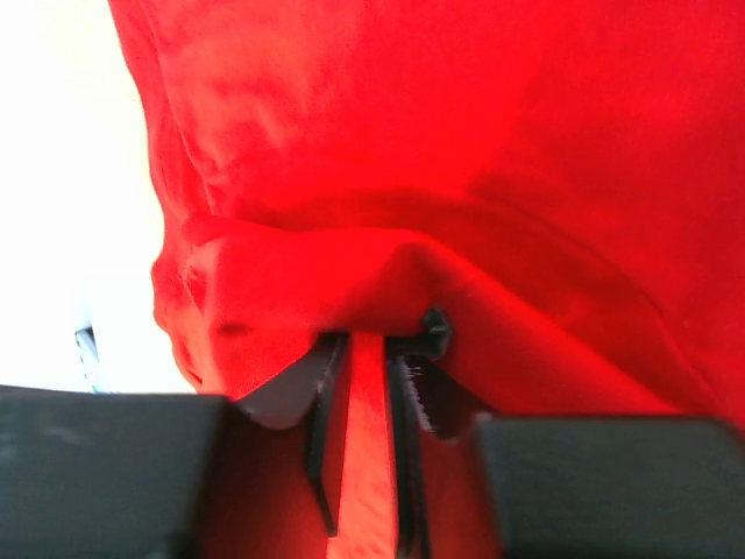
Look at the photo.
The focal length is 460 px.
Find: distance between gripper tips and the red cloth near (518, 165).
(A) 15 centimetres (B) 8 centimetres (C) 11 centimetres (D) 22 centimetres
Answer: (B)
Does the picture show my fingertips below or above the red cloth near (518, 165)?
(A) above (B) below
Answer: (B)
